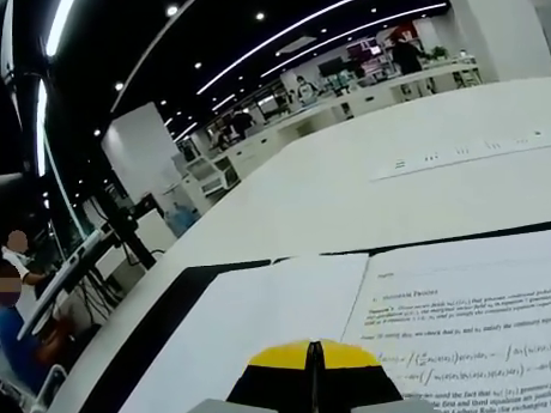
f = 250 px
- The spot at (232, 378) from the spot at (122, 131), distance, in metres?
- 5.064 m
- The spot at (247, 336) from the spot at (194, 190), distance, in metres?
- 3.439 m
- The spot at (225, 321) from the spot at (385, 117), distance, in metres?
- 0.636 m
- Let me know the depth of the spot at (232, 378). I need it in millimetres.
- 132 mm
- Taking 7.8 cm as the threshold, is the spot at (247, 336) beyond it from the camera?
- yes
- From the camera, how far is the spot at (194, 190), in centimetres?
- 340.2 cm
